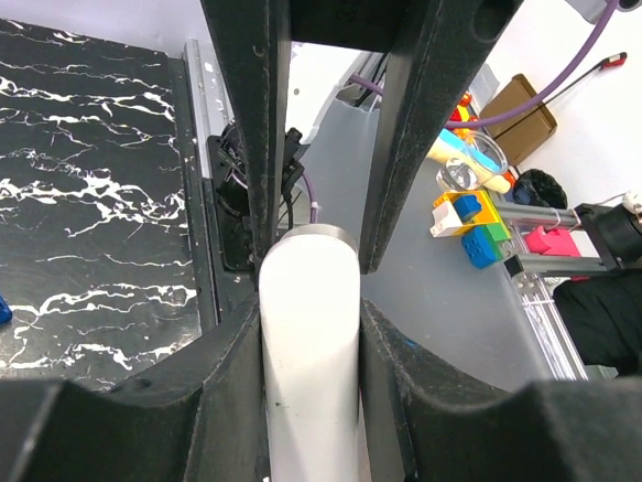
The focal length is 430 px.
So how far away from us is the spot at pixel (24, 94) in this picture in centimetres? Just the number.
=> 48.9
Which is farther from the spot the photo was taken from, the spot at pixel (290, 418) or the spot at pixel (294, 210)?
=> spot at pixel (294, 210)
Between the spot at pixel (517, 179) and the spot at pixel (215, 147), which is nearer the lens?
=> spot at pixel (215, 147)
